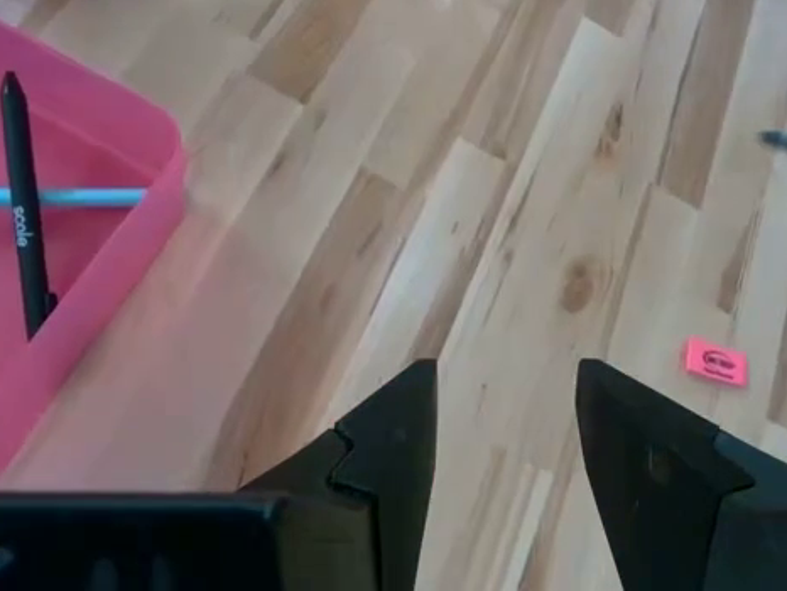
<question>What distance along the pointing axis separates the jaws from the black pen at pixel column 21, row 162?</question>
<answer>156 millimeters.</answer>
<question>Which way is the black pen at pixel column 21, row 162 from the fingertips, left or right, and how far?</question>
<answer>Left by 215 millimeters.</answer>
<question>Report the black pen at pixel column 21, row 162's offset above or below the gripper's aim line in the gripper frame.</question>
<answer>Up by 26 millimeters.</answer>
